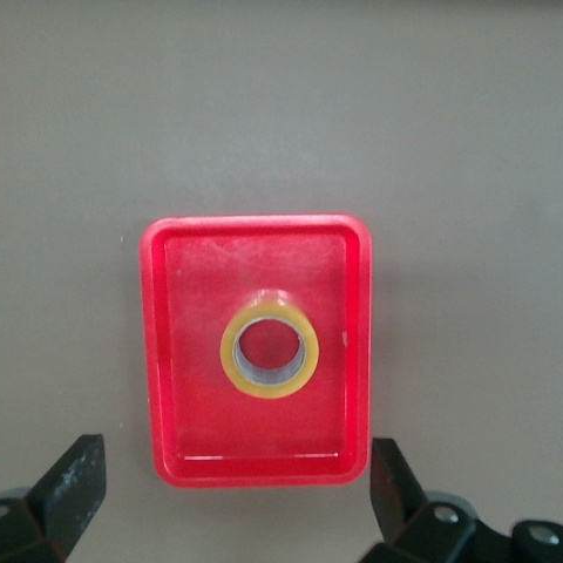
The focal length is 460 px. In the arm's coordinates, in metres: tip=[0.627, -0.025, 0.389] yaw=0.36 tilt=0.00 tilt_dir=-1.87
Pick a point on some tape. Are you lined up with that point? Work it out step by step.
Tape: pixel (252, 380)
Spot straight below the gripper: (261, 294)
Error right in the image ≈ -0.010 m
Error up in the image ≈ -0.095 m
Image right, in the arm's axes = (cos(yaw), sin(yaw)) = (cos(0.36), sin(0.36)) = (0.936, 0.352)
Image up, in the arm's axes = (-sin(yaw), cos(yaw)) = (-0.352, 0.936)
Move = error right · image right + error up · image up = -0.010 · (0.936, 0.352) + (-0.095) · (-0.352, 0.936) = (0.024, -0.092) m
Goal = tip + move = (0.627, -0.025) + (0.024, -0.092) = (0.651, -0.117) m
Length of the move = √(0.024² + (-0.092)²) = 0.095 m
Lined up (within 0.02 m)? 0.095 ≥ 0.02, so no
